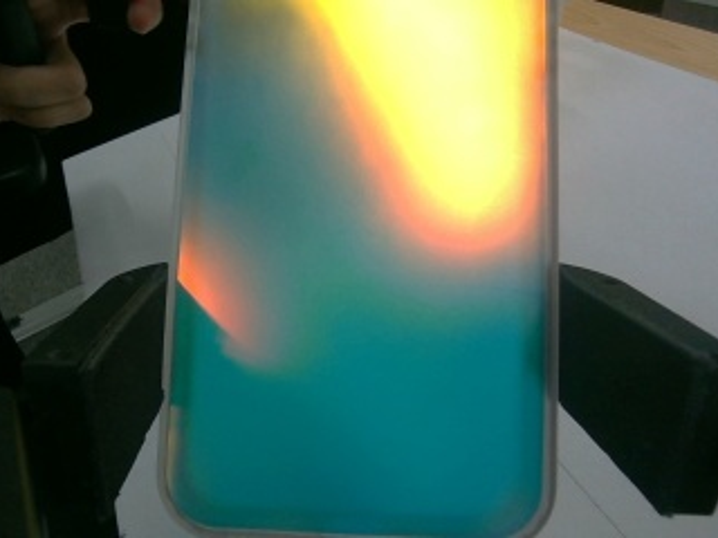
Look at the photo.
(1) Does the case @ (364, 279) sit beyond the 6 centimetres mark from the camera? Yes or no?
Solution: yes
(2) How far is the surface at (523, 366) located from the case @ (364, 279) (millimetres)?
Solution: approximately 30 millimetres
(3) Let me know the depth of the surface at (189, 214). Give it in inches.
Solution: approximately 3.1 inches
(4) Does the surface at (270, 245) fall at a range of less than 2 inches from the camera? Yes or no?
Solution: no
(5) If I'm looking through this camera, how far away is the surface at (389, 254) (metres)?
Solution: approximately 0.082 metres
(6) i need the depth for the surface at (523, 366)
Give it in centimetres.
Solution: approximately 8.4 centimetres
